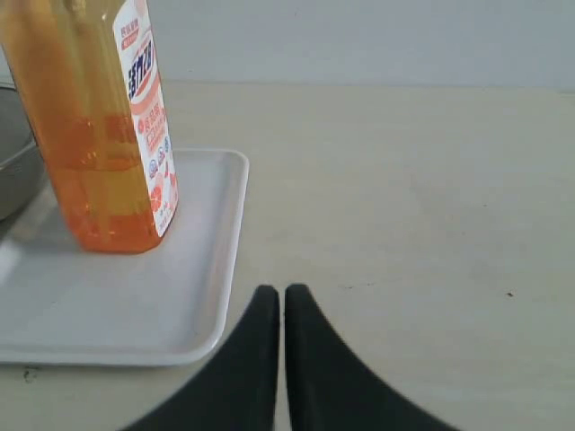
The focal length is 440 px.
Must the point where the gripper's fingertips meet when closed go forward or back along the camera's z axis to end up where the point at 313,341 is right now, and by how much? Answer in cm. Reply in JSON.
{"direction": "back", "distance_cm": 3.4}

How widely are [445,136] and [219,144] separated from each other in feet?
0.896

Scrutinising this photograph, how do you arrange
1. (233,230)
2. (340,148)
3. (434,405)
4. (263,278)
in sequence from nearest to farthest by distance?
(434,405) < (263,278) < (233,230) < (340,148)

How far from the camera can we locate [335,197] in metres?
0.443

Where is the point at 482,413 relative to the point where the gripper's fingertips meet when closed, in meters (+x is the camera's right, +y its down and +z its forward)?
(0.120, 0.099, 0.150)

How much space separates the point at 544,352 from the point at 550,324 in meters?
0.027

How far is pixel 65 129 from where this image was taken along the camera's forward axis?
0.302 m

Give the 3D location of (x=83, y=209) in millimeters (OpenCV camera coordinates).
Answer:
(-157, 9, 344)

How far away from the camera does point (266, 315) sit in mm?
97

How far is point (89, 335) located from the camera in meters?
0.311

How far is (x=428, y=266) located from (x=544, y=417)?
13.1 centimetres

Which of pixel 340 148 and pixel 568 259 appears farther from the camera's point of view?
pixel 340 148

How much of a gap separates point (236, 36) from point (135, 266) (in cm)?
39.0

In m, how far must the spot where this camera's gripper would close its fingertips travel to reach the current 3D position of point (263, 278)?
0.238

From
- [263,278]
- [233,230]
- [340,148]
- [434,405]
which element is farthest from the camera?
[340,148]

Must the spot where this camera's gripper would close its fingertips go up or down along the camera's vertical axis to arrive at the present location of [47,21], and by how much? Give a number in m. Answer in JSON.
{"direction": "up", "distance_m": 0.137}

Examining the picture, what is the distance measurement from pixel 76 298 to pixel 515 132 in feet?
1.682

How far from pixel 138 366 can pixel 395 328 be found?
0.178 meters

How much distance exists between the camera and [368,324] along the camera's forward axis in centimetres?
32.2

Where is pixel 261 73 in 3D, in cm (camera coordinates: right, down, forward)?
(-3.6, -18.6, 65.9)

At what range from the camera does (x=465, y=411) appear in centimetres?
27.1

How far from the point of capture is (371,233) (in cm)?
40.1

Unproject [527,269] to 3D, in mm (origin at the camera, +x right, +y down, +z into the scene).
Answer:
(198, 59, 366)

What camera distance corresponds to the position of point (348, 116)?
23.10 inches

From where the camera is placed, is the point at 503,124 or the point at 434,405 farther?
the point at 503,124

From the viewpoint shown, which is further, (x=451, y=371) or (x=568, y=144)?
(x=568, y=144)

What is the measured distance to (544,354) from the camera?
304 millimetres
